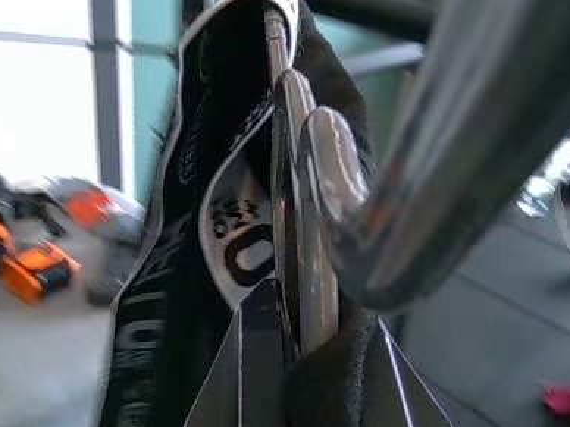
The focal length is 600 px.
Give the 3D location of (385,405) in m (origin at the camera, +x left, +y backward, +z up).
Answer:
(-0.012, -0.071, -0.023)

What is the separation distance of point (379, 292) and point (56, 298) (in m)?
0.906

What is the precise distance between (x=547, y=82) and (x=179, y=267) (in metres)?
0.108

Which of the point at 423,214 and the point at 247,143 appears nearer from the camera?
the point at 423,214

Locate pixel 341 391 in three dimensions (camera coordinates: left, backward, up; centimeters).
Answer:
(-0.6, -7.0, -2.1)

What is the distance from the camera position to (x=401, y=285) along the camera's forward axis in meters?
0.066

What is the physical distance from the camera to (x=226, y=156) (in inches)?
5.69

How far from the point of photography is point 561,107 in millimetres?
56

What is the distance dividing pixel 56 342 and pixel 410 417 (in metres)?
0.831

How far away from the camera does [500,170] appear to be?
0.189ft

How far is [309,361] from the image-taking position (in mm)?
72

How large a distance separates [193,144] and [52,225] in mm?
1017

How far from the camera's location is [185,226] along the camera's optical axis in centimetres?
14.8

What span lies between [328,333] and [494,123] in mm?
36

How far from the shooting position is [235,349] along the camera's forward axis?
0.078 meters

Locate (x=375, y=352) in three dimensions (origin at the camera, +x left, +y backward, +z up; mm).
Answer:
(-11, -76, -18)

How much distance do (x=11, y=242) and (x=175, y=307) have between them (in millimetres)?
904

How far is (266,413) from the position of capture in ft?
0.226

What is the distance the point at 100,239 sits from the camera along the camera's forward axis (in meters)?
1.024

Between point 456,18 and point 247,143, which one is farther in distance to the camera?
point 247,143
